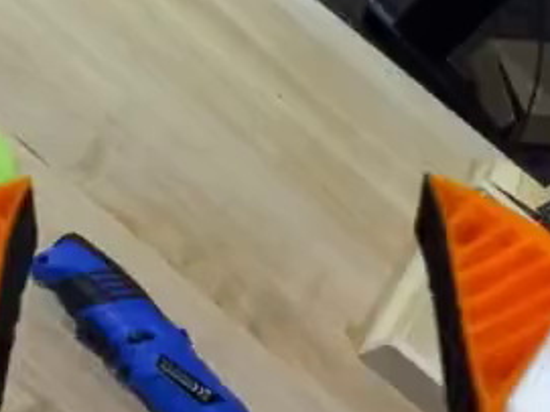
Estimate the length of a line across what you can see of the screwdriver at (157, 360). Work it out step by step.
True size ≈ 5.2 cm
Edges: (129, 388), (186, 333)
Size in pixels = √((186 - 129)² + (388 - 333)²) = 79 px
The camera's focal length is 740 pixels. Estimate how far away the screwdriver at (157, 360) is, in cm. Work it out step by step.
Depth = focal length · true size / size in pixels = 740 · 5.2 / 79 = 48.7 cm
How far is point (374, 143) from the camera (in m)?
0.683
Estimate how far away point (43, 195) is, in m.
0.559
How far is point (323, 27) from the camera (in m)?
0.722
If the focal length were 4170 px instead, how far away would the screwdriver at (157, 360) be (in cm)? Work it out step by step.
Depth = focal length · true size / size in pixels = 4170 · 5.2 / 79 = 274.5 cm
